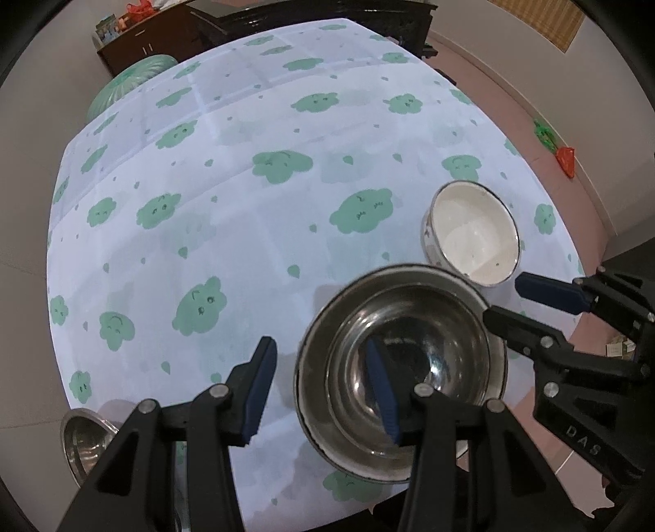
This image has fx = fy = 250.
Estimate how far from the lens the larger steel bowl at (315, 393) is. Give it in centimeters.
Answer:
approximately 15.1 centimeters
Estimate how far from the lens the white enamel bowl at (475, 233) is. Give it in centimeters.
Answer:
approximately 24.0 centimeters
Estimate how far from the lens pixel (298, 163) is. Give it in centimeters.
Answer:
approximately 25.7 centimeters
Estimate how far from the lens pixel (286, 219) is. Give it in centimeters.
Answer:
approximately 24.2 centimeters
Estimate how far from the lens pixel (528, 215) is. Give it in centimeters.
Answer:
approximately 24.7 centimeters
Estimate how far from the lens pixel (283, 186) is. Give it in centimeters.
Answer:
approximately 25.0 centimeters
